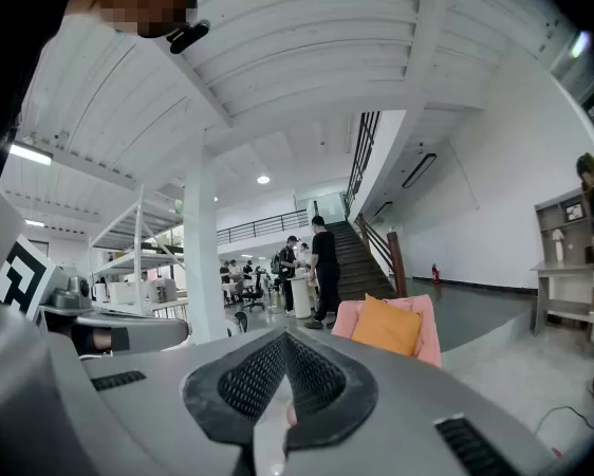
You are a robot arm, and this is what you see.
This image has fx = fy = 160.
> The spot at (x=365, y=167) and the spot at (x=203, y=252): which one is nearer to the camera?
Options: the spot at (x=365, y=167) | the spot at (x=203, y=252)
the spot at (x=203, y=252)
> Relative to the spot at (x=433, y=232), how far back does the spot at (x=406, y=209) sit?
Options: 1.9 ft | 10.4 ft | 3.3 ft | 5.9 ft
3.3 ft
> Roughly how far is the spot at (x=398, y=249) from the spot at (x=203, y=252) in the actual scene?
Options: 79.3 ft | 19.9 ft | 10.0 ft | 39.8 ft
10.0 ft
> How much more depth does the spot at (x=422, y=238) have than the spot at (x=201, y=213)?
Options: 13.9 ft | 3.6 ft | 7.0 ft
7.0 ft
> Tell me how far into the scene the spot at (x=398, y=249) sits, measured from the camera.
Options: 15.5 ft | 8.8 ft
8.8 ft
